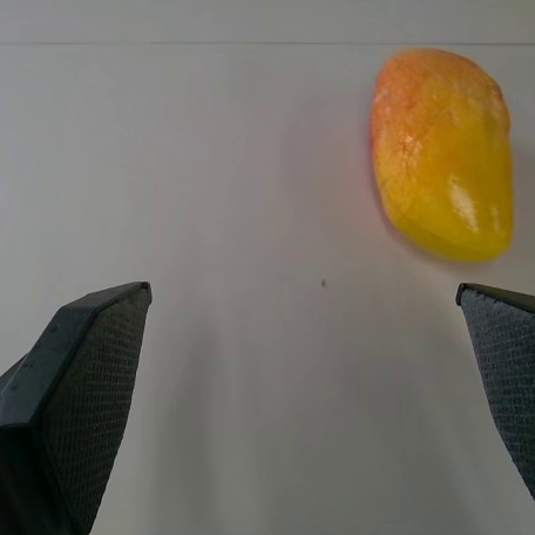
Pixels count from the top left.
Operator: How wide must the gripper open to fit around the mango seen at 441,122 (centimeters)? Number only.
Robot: 4.8
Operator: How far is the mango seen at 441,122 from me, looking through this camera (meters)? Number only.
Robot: 0.165
